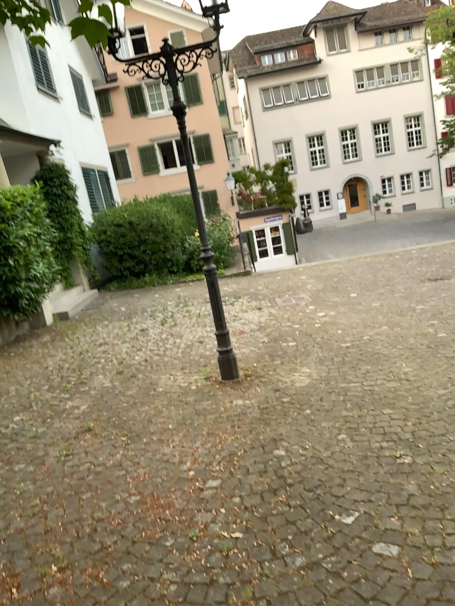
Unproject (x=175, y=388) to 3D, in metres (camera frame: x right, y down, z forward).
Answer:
(-0.51, 0.85, 4.93)

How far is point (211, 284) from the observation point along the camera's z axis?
182 inches

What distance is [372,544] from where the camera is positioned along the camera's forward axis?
2.22 meters

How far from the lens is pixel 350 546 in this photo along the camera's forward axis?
2.23 metres

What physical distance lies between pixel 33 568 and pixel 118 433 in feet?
5.13

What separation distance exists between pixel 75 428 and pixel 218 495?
1.87 metres

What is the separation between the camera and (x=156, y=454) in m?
3.52

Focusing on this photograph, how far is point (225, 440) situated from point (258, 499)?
0.85 m

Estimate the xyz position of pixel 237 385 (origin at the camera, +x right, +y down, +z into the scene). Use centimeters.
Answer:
(8, 79, 470)

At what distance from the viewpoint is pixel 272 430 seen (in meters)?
3.60

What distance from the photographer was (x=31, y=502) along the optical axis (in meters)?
3.15

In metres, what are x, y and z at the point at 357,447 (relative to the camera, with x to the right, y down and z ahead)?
(0.80, 0.91, 3.14)

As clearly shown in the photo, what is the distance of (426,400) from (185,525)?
208 centimetres

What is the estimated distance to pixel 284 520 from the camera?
8.23 feet

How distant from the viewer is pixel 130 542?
2.55 metres

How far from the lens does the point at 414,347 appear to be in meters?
5.00

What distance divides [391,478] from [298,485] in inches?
19.6
